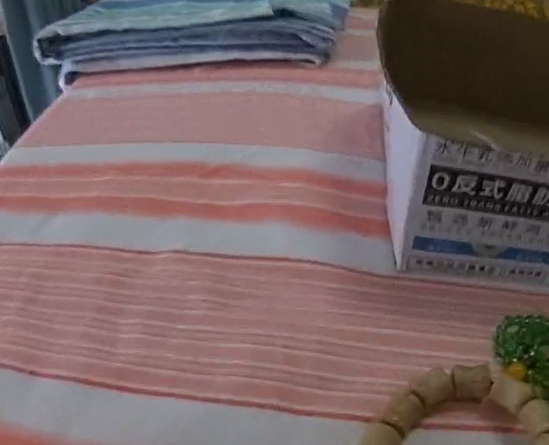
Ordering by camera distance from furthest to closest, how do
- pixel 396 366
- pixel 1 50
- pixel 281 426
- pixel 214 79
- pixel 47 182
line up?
1. pixel 1 50
2. pixel 214 79
3. pixel 47 182
4. pixel 396 366
5. pixel 281 426

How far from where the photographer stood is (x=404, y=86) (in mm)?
364

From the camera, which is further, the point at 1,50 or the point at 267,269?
the point at 1,50

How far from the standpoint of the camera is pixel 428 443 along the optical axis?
16.2 cm

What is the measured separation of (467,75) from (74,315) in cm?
32.6

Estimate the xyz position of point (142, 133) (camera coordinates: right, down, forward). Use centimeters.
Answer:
(-9.9, -7.0, 34.9)

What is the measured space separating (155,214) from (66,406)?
12.6 centimetres

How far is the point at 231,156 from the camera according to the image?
31.7 centimetres

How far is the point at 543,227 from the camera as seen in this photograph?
0.20 m

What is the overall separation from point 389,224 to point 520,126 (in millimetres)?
184

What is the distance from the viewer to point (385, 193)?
283mm

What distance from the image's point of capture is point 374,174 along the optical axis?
29.9 cm

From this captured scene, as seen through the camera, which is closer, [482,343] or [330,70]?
[482,343]

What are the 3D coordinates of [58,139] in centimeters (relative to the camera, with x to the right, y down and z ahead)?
(-17.4, -7.4, 35.7)

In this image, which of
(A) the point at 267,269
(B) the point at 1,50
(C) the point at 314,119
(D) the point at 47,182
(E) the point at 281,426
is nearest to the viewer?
(E) the point at 281,426

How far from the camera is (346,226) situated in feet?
0.85

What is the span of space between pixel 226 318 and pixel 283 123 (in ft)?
0.60

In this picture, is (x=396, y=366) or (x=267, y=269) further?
(x=267, y=269)

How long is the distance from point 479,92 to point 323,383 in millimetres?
286

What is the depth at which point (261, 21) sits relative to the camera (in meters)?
0.44

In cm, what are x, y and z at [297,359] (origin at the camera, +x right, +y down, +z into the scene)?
(0.9, 5.7, 19.5)

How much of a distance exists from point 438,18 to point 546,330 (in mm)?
246

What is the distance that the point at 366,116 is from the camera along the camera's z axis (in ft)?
1.19
